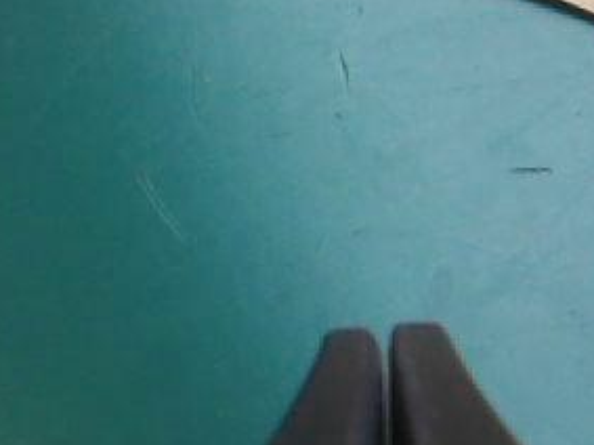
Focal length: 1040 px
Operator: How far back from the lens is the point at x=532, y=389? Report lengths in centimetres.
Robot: About 20.7 centimetres
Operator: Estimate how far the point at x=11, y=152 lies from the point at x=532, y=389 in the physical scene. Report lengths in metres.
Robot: About 0.123 metres
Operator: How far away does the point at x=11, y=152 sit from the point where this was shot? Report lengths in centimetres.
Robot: About 23.5 centimetres
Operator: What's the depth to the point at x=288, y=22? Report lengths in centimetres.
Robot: About 23.1 centimetres
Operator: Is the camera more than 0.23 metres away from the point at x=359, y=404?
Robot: No
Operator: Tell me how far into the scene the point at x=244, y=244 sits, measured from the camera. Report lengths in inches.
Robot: About 8.7 inches
